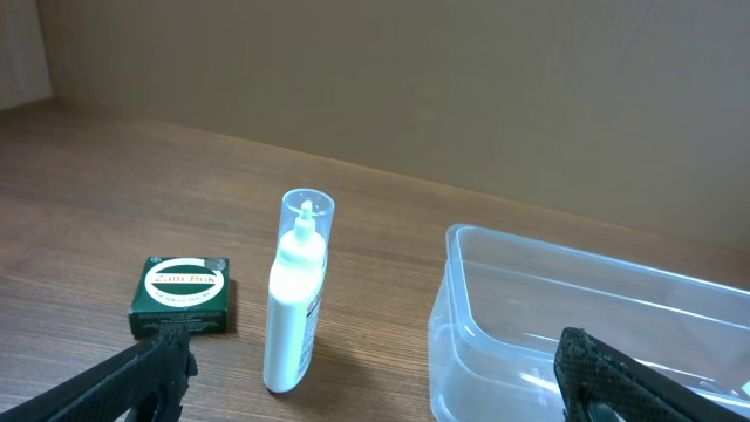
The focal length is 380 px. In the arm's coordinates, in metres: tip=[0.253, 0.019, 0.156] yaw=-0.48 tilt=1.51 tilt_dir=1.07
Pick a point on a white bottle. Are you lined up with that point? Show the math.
White bottle: pixel (293, 306)
Going straight down, the gripper lands: below the image
Gap right in the image: about -0.028 m
Gap up in the image: about 0.091 m
Image right, in the arm's axes = (cos(yaw), sin(yaw)) = (cos(-0.48), sin(-0.48)) = (0.887, -0.462)
Image up, in the arm's axes = (-sin(yaw), cos(yaw)) = (0.462, 0.887)
Move = gap right * image right + gap up * image up = -0.028 * (0.887, -0.462) + 0.091 * (0.462, 0.887) = (0.017, 0.094) m
Goal = tip + move = (0.253, 0.019) + (0.017, 0.094) = (0.270, 0.113) m
Distance to move = sqrt(0.017^2 + 0.094^2) = 0.096 m
Lined up (within 0.02 m)? 0.096 >= 0.02, so no
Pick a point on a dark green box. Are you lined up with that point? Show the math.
Dark green box: pixel (179, 297)
Going straight down, the gripper lands: below the image
Gap right in the image: about -0.115 m
Gap up in the image: about 0.144 m
Image right, in the arm's axes = (cos(yaw), sin(yaw)) = (cos(-0.48), sin(-0.48)) = (0.887, -0.462)
Image up, in the arm's axes = (-sin(yaw), cos(yaw)) = (0.462, 0.887)
Move = gap right * image right + gap up * image up = -0.115 * (0.887, -0.462) + 0.144 * (0.462, 0.887) = (-0.035, 0.181) m
Goal = tip + move = (0.253, 0.019) + (-0.035, 0.181) = (0.218, 0.200) m
Distance to move = sqrt((-0.035)^2 + 0.181^2) = 0.184 m
Lined up (within 0.02 m)? 0.184 >= 0.02, so no
